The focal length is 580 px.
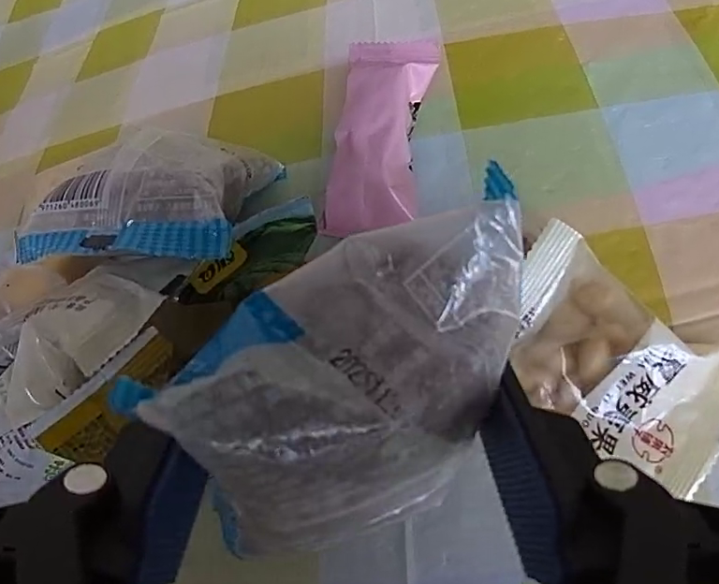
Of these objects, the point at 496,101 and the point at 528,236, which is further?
the point at 496,101

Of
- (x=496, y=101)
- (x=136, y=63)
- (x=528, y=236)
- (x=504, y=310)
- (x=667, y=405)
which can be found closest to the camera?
(x=504, y=310)

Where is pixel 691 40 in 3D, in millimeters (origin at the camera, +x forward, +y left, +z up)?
(206, -148, 106)

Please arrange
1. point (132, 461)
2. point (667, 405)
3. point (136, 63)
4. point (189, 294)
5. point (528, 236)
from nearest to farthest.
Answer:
point (132, 461), point (667, 405), point (189, 294), point (528, 236), point (136, 63)

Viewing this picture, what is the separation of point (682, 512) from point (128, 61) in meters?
0.35

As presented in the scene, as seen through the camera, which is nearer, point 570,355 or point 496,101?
point 570,355

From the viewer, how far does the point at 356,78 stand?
207mm

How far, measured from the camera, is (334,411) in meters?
0.09

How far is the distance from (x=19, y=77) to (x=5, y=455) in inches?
12.07

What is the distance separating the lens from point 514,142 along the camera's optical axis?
207 millimetres

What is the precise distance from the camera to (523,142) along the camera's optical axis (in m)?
0.21

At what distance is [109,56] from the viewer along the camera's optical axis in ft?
1.05

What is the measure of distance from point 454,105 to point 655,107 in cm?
8.3

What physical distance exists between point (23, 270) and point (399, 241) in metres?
0.14

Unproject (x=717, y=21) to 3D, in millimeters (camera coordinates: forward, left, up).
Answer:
(207, -167, 119)

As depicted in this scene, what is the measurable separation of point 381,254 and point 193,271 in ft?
0.26

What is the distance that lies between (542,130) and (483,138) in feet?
0.08

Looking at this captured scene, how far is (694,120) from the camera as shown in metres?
0.19

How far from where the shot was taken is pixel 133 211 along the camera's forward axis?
0.16 metres

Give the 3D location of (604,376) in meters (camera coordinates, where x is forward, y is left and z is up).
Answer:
(0.144, -0.065, -0.024)

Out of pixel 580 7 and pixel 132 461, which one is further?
pixel 580 7

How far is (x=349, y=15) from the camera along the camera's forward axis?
272 millimetres

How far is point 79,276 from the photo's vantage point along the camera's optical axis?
172 mm
